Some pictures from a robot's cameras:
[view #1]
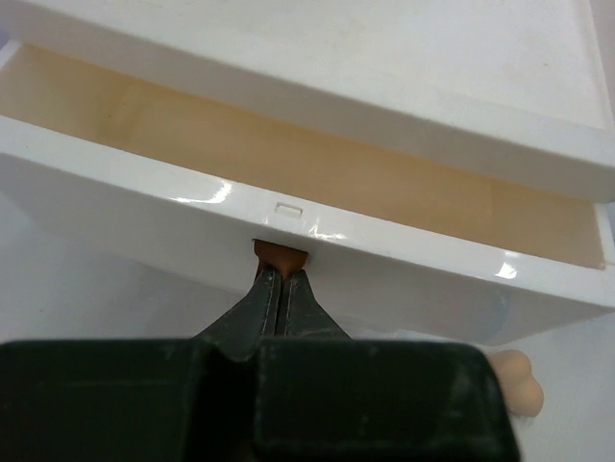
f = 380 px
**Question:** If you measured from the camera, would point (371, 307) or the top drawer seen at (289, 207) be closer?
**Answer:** It's the top drawer seen at (289, 207).

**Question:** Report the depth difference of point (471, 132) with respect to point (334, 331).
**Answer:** Around 44 mm deeper.

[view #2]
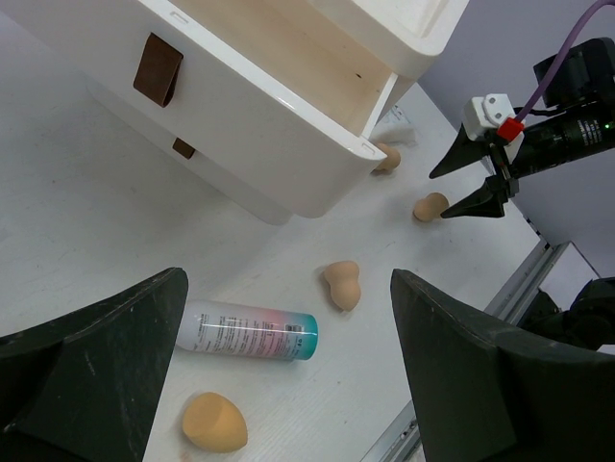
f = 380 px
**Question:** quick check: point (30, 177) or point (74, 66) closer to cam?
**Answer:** The nearer one is point (30, 177).

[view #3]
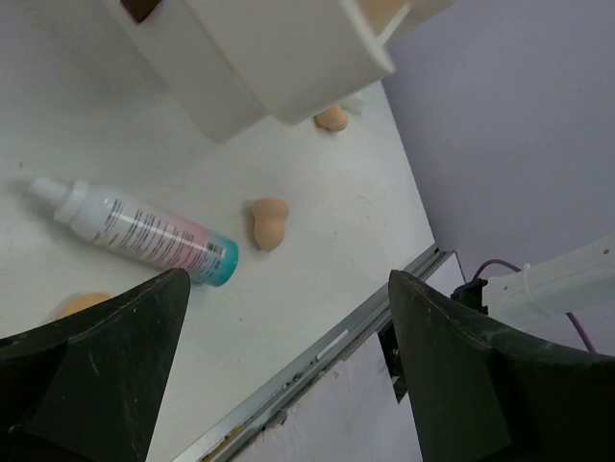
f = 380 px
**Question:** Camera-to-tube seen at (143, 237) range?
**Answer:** 272 mm, roughly.

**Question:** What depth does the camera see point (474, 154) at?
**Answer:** Roughly 758 mm.

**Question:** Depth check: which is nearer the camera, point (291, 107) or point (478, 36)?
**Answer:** Closer: point (291, 107)

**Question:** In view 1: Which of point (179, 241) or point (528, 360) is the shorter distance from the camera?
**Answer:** I'd say point (179, 241).

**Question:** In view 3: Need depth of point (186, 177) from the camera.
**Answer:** It's roughly 361 mm from the lens.

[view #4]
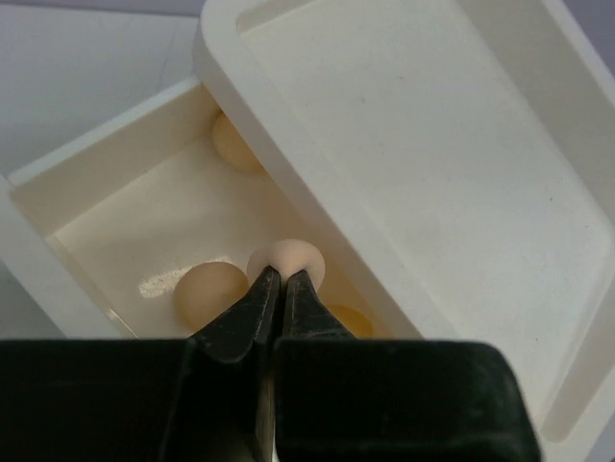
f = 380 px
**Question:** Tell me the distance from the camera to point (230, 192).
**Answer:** Close to 233 mm.

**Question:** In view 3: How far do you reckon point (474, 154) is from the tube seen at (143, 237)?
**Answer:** That's roughly 692 mm.

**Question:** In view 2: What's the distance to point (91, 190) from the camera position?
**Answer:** It's about 363 mm away.

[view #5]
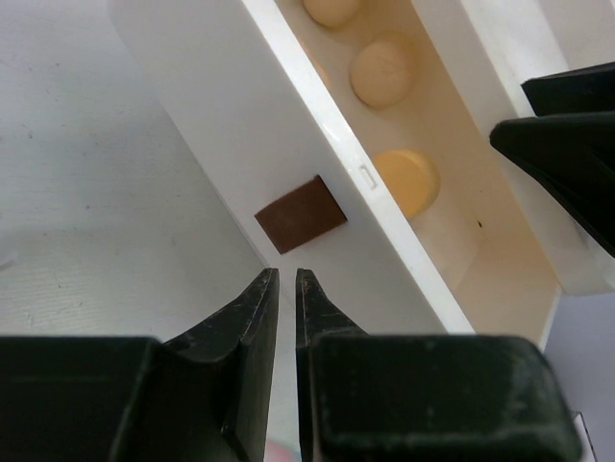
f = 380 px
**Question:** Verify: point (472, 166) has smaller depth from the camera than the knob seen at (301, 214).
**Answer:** no

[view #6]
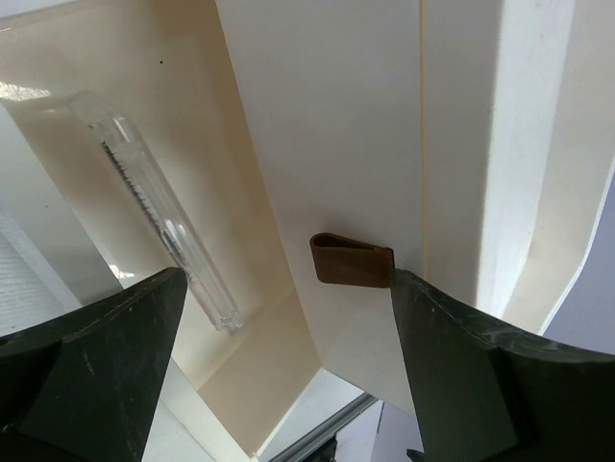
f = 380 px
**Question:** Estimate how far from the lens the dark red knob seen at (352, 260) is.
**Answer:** It's roughly 155 mm from the lens.

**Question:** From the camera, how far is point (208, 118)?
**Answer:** I'd estimate 211 mm.

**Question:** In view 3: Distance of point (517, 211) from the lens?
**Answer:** Its depth is about 743 mm.

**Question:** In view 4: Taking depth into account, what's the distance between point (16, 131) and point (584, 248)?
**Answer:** roughly 458 mm

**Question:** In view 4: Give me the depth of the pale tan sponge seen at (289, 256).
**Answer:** I'd say 144 mm.

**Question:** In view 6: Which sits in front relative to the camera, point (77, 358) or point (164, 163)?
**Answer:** Point (77, 358) is closer to the camera.

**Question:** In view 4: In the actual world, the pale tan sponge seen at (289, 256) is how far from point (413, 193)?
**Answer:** Estimated: 82 mm.

